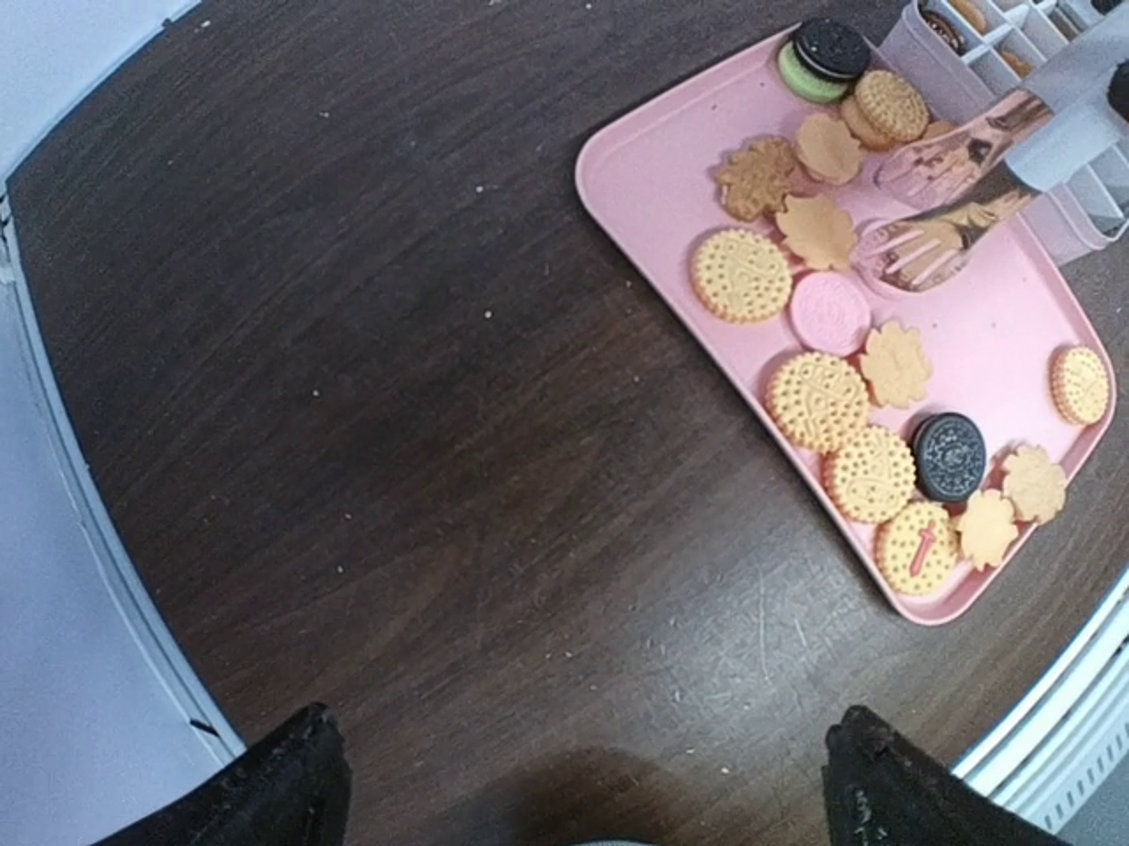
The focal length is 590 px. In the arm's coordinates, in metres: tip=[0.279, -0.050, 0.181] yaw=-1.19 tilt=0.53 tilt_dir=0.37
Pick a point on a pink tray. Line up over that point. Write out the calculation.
Pink tray: pixel (994, 326)
Where the gripper would land: (584, 598)
Gap right in the image ≈ 0.233 m
Gap up in the image ≈ 0.137 m
Image right, in the arm's axes = (cos(yaw), sin(yaw)) = (cos(-1.19), sin(-1.19)) = (0.372, -0.928)
Image up, in the arm's axes = (-sin(yaw), cos(yaw)) = (0.928, 0.372)
Move = gap right * image right + gap up * image up = 0.233 * (0.372, -0.928) + 0.137 * (0.928, 0.372) = (0.214, -0.165) m
New position = tip + move = (0.279, -0.050) + (0.214, -0.165) = (0.493, -0.215) m
Length of the move = sqrt(0.214^2 + (-0.165)^2) = 0.270 m
Lined up before moving (within 0.02 m)? 0.270 >= 0.02, so no
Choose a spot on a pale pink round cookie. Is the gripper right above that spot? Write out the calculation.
Pale pink round cookie: pixel (829, 309)
Where the gripper would land: (584, 598)
Gap right in the image ≈ 0.120 m
Gap up in the image ≈ 0.136 m
Image right, in the arm's axes = (cos(yaw), sin(yaw)) = (cos(-1.19), sin(-1.19)) = (0.372, -0.928)
Image up, in the arm's axes = (-sin(yaw), cos(yaw)) = (0.928, 0.372)
Move = gap right * image right + gap up * image up = 0.120 * (0.372, -0.928) + 0.136 * (0.928, 0.372) = (0.171, -0.061) m
New position = tip + move = (0.279, -0.050) + (0.171, -0.061) = (0.450, -0.111) m
Length of the move = sqrt(0.171^2 + (-0.061)^2) = 0.182 m
Lined up (within 0.02 m)? 0.182 >= 0.02, so no
